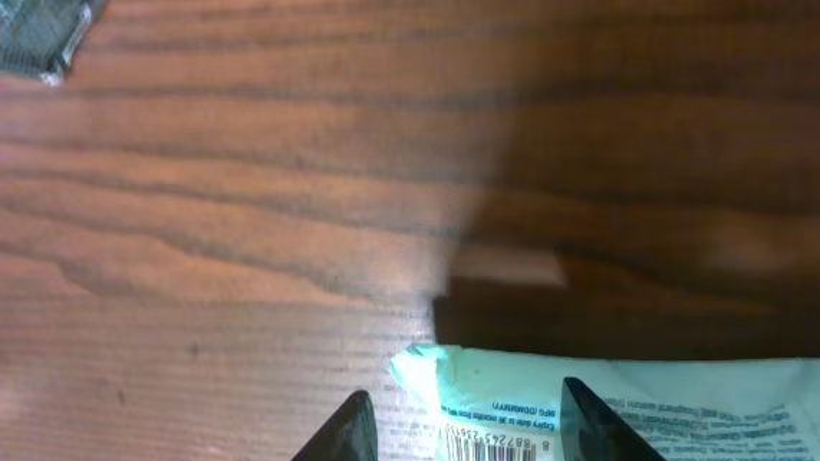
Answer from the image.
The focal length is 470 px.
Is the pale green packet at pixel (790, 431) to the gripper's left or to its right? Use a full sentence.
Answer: To line up with the pale green packet at pixel (790, 431), the gripper must shift right.
